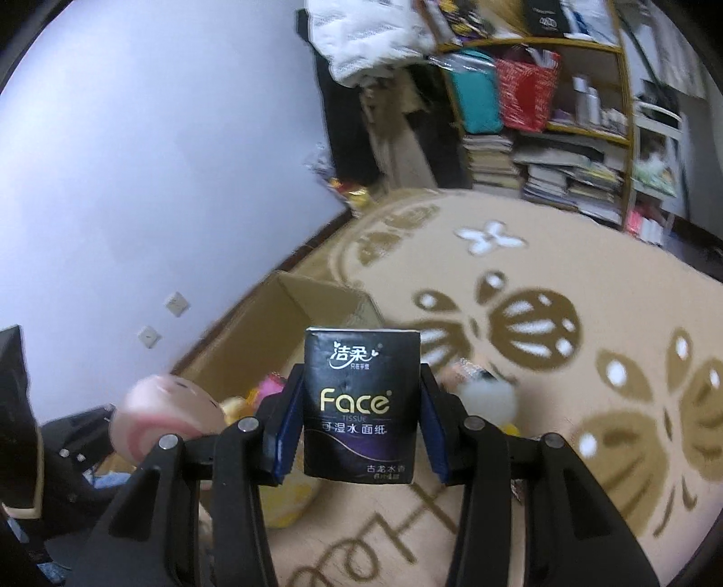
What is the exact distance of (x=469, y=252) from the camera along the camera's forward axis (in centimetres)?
39.0

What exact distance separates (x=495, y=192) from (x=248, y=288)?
1194 mm

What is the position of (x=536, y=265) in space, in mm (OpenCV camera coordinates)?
(240, -47, 327)

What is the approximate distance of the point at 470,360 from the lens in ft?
0.933

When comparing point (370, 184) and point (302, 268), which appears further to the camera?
point (370, 184)

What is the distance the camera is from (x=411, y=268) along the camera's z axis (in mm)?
411

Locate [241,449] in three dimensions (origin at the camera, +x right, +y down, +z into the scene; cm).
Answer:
(-3.3, 4.1, 6.3)

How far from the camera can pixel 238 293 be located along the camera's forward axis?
1.228m

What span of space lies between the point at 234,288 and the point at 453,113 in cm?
125.7

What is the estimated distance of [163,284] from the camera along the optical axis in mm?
966

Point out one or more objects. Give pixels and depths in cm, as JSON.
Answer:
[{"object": "black tissue pack", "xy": [359, 402], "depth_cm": 9.9}, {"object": "box", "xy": [289, 316], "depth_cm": 35.7}]

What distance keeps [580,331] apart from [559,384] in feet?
0.238

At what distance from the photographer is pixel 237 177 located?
1015 mm

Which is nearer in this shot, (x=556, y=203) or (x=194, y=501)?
(x=194, y=501)

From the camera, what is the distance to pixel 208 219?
1011mm

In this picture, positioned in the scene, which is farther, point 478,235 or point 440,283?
point 478,235

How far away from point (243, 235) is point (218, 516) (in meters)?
1.249

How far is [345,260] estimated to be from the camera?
0.508 metres
